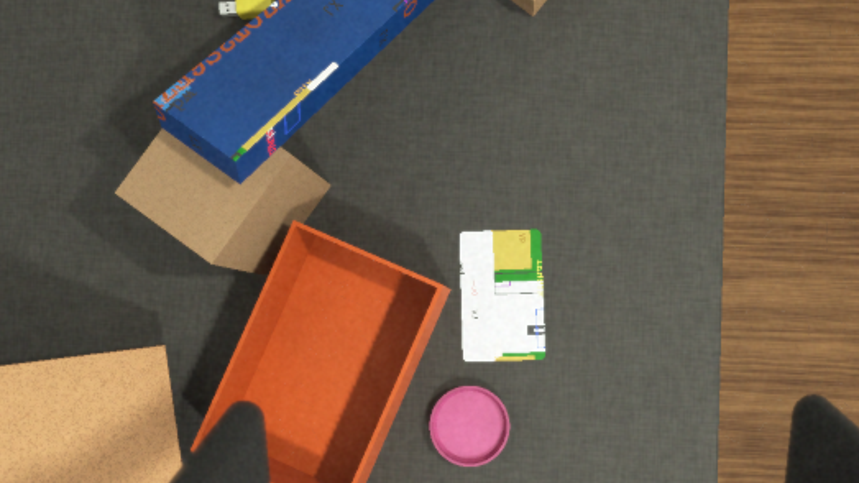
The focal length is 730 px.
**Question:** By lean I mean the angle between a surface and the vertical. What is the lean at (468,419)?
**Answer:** about 90°

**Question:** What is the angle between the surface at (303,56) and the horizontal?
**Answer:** about 24°

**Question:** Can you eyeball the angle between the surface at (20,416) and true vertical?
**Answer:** about 39°

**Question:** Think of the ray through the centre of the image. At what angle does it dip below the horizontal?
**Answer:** about 80°

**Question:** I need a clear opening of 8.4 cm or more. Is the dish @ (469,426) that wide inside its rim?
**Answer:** no

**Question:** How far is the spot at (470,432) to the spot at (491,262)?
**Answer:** about 11.3 cm

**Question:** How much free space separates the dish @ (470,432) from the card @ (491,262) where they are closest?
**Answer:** about 1.6 cm

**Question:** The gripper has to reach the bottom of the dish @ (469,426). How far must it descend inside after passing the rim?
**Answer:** about 0.6 cm

